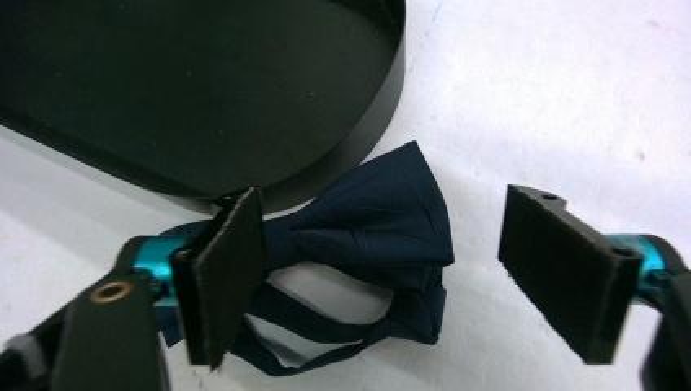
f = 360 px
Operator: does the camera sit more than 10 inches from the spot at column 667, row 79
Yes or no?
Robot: no
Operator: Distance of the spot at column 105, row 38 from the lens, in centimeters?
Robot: The spot at column 105, row 38 sits about 20.7 centimeters away.
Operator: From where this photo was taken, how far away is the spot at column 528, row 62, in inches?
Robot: Looks like 6.3 inches.
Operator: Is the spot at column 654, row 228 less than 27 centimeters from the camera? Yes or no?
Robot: yes
